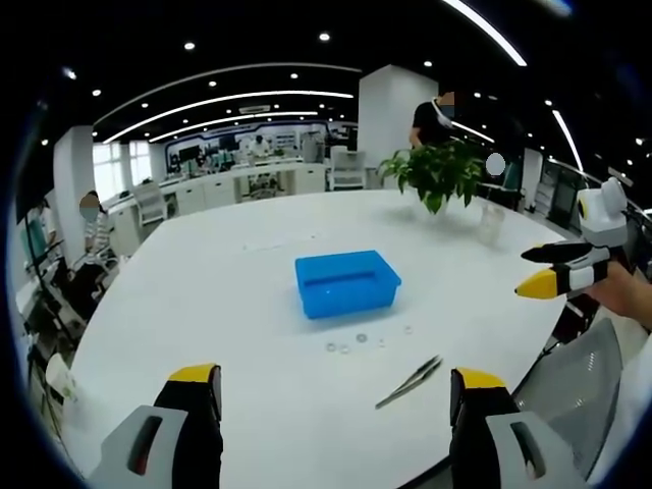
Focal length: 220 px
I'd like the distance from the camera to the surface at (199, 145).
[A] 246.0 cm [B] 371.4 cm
B
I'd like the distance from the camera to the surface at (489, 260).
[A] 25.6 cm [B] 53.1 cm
B
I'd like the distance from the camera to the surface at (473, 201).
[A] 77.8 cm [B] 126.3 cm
B
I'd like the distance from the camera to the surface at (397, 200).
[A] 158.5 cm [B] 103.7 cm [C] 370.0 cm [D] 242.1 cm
B
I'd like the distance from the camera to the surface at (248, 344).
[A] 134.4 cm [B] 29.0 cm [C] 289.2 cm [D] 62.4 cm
B
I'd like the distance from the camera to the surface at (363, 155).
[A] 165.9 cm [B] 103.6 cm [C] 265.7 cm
C
